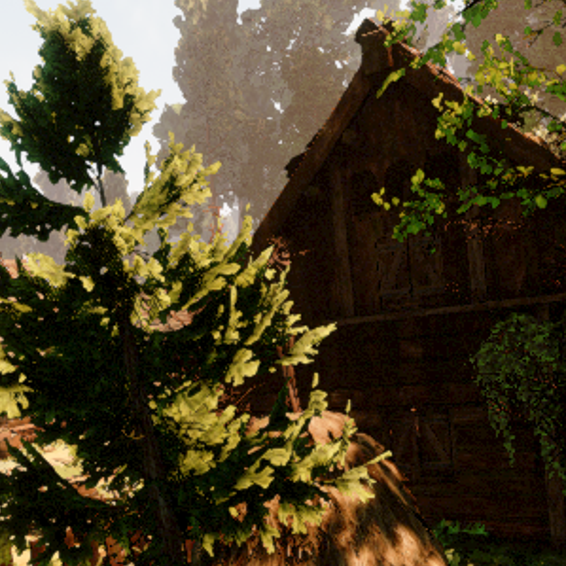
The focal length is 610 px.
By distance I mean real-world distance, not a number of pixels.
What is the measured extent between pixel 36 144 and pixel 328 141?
6.57 m

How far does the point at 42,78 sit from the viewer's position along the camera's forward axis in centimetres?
413

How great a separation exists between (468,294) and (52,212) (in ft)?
23.4

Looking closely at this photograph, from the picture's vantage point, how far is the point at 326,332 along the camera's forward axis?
15.1 ft

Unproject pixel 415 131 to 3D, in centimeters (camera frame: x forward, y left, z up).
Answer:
(1024, -202, 227)

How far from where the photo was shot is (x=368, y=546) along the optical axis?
570cm

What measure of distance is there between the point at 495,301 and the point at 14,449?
7.34m

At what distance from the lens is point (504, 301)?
923 cm

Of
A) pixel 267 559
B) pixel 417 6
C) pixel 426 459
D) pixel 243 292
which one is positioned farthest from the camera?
pixel 426 459

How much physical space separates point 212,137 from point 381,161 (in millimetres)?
70015

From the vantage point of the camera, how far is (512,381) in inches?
365

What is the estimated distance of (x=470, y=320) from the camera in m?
9.55

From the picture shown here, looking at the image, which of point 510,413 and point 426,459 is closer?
point 510,413

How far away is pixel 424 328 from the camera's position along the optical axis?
9.80 meters

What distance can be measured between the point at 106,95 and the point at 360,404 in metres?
7.10

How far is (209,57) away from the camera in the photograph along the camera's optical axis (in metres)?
76.2

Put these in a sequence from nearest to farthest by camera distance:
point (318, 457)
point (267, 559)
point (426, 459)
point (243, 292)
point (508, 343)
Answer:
point (318, 457) < point (243, 292) < point (267, 559) < point (508, 343) < point (426, 459)

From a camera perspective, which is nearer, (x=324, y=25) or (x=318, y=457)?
(x=318, y=457)

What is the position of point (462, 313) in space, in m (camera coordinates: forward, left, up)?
(9.60, -2.71, -0.54)

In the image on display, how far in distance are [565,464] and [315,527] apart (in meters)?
5.05

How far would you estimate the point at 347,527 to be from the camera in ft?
18.9

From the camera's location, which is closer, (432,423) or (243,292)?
(243,292)

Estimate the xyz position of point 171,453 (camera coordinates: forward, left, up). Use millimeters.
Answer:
(5591, 1084, -1660)
